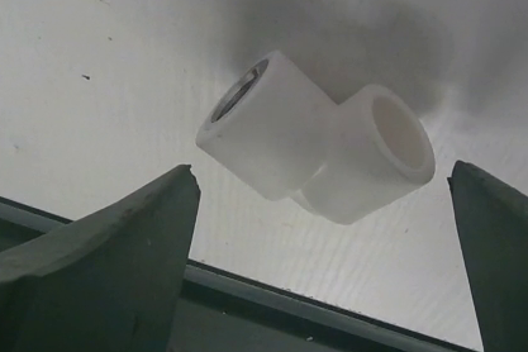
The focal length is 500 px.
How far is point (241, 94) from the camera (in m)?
0.144
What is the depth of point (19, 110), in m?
0.201
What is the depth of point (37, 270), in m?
0.072
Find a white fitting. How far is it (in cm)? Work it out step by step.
Position in the image: (346, 158)
Edges: (216, 106), (431, 179)
Size in pixels = sqrt((431 - 216)**2 + (179 - 106)**2) = 227 px
Real size ~ 6.7 cm
Distance from the camera = focal length * real size / size in pixels = 500 * 6.7 / 227 = 14.8 cm
